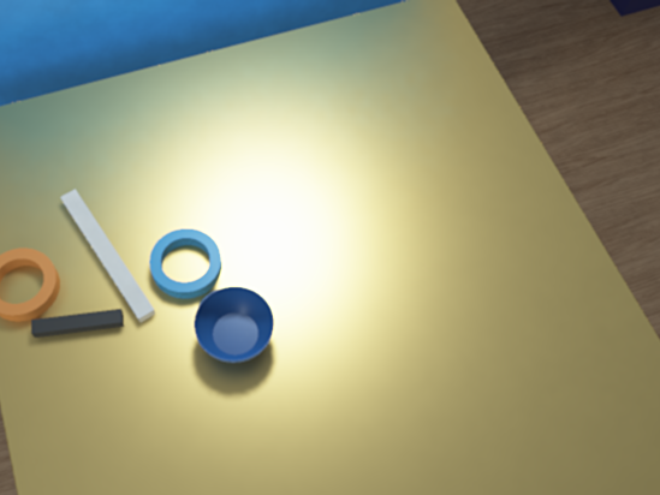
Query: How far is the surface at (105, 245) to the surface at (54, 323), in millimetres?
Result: 146 millimetres
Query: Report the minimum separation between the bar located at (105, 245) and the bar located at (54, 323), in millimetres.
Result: 14 millimetres
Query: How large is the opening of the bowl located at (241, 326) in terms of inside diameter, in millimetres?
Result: 114 millimetres
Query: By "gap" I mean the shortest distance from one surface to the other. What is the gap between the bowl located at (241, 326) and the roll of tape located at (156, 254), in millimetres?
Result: 28 millimetres
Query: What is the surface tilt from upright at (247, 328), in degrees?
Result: 90°
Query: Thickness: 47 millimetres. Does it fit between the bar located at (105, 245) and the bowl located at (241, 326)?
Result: yep
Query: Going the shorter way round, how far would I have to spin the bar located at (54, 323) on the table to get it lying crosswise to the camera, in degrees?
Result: 10°
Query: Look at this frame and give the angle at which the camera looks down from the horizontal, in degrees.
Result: 62°
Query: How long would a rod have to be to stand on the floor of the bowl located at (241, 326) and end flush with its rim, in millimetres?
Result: 45 millimetres
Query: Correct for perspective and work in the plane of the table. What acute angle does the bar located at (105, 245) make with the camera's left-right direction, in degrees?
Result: 54°
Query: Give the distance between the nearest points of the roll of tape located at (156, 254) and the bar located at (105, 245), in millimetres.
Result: 25 millimetres
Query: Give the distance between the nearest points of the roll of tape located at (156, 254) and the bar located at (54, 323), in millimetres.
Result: 67 millimetres
